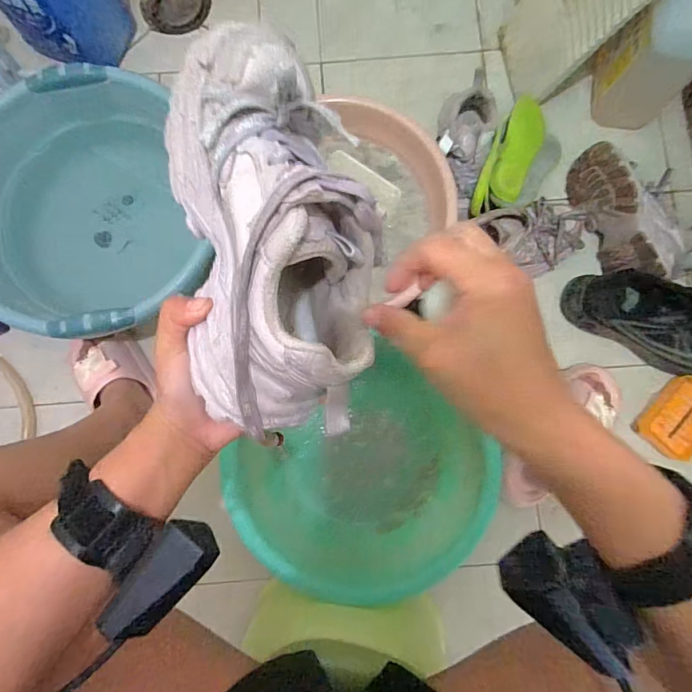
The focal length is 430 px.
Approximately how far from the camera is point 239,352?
22.1cm

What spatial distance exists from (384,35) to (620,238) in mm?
530

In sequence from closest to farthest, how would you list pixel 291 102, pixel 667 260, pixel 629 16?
1. pixel 291 102
2. pixel 629 16
3. pixel 667 260

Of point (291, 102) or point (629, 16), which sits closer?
point (291, 102)

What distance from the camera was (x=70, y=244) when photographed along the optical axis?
0.666m

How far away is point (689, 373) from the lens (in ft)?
2.200

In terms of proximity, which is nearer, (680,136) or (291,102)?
(291,102)

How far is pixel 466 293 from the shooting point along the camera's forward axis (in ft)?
0.636

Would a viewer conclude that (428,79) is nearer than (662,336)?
No

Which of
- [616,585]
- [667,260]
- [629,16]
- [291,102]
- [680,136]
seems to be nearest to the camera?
[616,585]

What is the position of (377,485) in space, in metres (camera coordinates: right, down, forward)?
(0.050, 0.223, 0.685)

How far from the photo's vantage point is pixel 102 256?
695 millimetres

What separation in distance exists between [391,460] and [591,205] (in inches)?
20.61

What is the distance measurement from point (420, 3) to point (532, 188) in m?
0.396

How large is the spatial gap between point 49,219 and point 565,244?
2.606ft

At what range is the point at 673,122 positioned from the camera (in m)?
0.726

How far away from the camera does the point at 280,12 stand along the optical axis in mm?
751

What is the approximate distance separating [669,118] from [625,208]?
238 mm

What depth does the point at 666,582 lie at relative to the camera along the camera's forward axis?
0.176 meters

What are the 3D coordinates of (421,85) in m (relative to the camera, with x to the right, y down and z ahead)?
(0.130, -0.449, 0.737)

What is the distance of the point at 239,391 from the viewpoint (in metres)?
0.232

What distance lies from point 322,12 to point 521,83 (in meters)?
0.371

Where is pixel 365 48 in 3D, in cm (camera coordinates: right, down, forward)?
(3.5, -52.4, 75.3)
